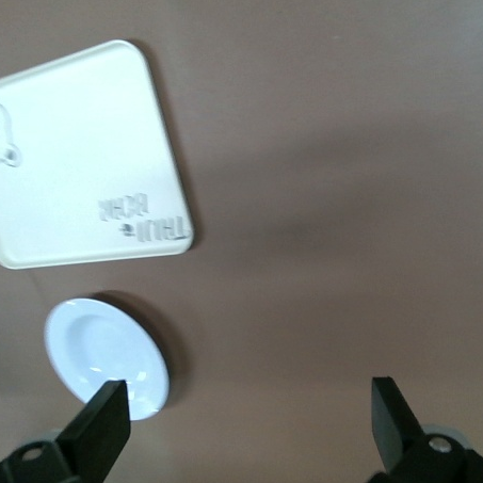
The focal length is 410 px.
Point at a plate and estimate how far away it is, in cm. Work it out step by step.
Pixel: (105, 358)
Edge pixels: (52, 311), (161, 408)
Span in the image = sqrt((161 - 52)^2 + (408 - 311)^2) = 146 px
Actual span ≈ 22.2 cm
Depth = focal length * actual span / span in the image = 410 * 22.2 / 146 = 62.3 cm
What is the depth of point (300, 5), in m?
0.40
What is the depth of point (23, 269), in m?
0.67
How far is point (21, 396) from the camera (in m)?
0.80
